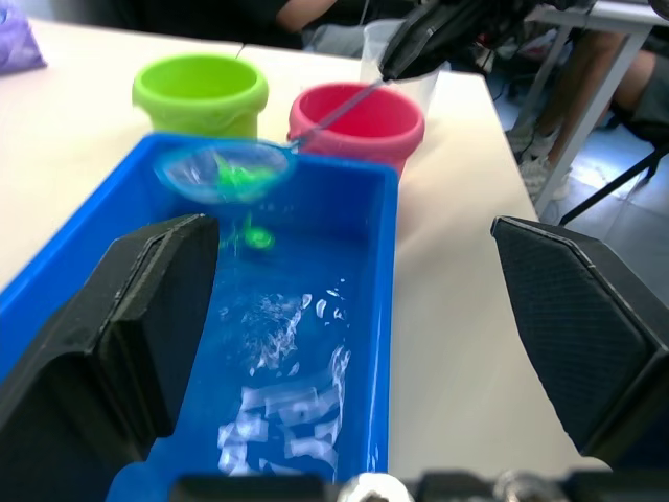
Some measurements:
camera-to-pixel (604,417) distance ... 64 millimeters.
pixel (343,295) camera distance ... 287 millimeters.
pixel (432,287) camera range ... 312 millimeters.
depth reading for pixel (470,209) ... 401 millimeters.
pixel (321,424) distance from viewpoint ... 224 millimeters.
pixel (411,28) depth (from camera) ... 253 millimeters.
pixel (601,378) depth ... 64 millimeters.
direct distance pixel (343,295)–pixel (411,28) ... 177 millimeters.
